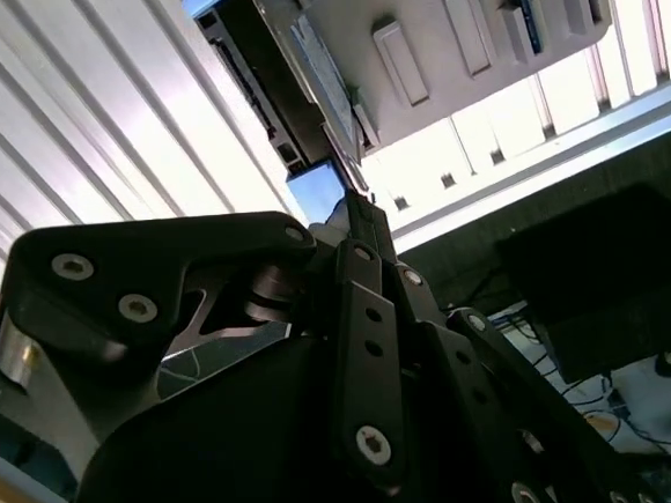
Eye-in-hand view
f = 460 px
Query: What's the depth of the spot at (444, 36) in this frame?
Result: Looks like 11 in.
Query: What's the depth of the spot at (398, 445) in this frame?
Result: Looks like 3 in.
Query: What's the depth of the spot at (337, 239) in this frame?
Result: Looks like 5 in.
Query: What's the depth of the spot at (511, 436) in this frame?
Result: Looks like 3 in.
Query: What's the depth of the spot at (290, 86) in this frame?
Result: Looks like 7 in.
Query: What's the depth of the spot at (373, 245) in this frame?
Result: Looks like 5 in.
